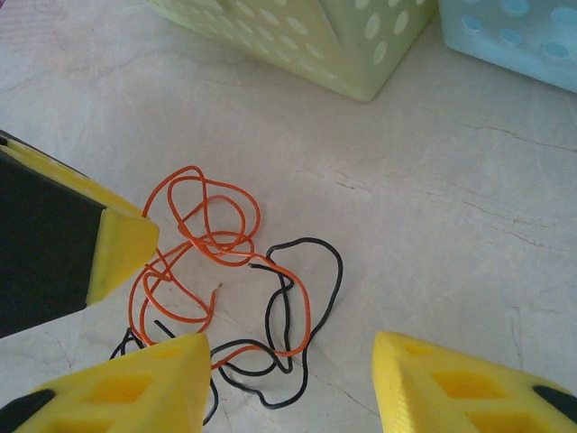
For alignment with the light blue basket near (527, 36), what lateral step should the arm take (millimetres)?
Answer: Close to 78 millimetres right.
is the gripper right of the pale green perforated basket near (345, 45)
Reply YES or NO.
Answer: NO
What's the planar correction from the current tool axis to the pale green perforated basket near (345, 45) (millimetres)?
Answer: You'd move 20 millimetres right and 72 millimetres up.
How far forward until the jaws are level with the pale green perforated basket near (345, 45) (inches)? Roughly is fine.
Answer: About 3 inches.
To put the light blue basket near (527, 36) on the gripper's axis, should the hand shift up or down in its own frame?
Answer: The gripper should go up.
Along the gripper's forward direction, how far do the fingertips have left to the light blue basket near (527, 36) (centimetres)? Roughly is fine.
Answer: 6 centimetres from the fingertips.
